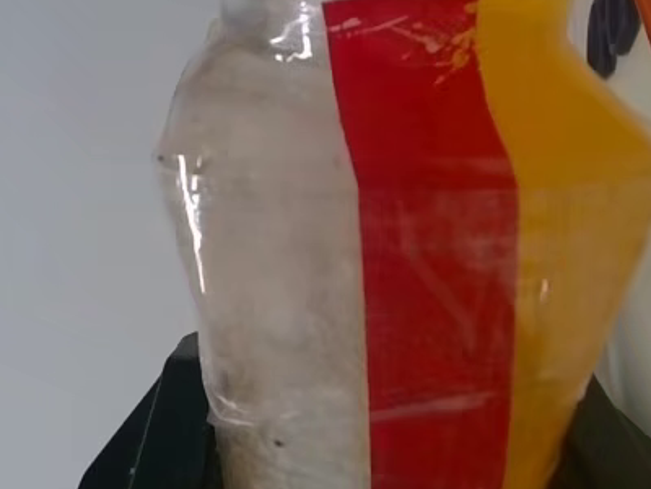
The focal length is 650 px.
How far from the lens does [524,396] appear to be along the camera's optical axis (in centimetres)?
6.1

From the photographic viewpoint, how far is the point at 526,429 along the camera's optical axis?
0.204 feet

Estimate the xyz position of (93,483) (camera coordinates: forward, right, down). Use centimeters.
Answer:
(6.3, -2.3, 2.4)

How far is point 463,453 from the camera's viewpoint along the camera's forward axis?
0.204 feet

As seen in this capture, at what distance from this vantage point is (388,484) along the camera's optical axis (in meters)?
0.063

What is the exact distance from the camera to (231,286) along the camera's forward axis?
0.200 ft

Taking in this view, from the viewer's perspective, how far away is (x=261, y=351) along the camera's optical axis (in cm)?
6.2

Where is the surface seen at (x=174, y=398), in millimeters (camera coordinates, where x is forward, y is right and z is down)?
(72, -17, 17)

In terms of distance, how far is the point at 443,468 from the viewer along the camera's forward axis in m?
0.063

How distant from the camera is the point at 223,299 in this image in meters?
0.062

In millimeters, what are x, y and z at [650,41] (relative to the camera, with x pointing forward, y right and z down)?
(465, 228, -142)

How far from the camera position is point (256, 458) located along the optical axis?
0.066m
